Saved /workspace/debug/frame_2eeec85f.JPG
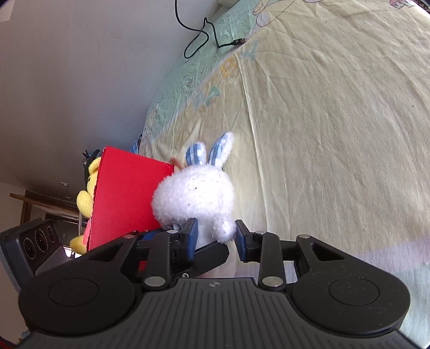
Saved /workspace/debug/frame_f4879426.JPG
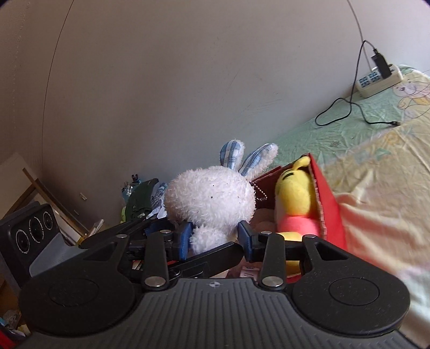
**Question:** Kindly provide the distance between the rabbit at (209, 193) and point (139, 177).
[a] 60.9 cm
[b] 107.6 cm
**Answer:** [b] 107.6 cm

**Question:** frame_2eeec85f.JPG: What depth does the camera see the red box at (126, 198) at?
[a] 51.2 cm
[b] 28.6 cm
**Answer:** [b] 28.6 cm

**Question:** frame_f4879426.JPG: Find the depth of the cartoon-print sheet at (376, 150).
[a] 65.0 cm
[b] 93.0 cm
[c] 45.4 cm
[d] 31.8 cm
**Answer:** [d] 31.8 cm

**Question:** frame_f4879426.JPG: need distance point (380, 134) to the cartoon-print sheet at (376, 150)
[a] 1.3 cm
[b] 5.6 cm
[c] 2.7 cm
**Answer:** [b] 5.6 cm

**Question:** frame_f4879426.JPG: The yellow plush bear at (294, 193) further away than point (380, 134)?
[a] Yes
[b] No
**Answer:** [b] No

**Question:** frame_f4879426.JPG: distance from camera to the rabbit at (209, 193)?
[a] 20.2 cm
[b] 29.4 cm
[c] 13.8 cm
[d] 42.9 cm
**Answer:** [c] 13.8 cm

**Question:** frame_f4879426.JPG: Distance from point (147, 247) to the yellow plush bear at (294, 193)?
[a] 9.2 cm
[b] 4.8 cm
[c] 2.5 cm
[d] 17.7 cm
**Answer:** [d] 17.7 cm

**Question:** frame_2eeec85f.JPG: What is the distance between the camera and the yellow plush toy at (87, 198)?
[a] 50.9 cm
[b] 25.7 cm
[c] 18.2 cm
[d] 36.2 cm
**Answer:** [b] 25.7 cm

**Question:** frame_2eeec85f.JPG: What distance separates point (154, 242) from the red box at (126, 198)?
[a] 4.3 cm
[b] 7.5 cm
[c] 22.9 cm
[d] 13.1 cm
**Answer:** [c] 22.9 cm

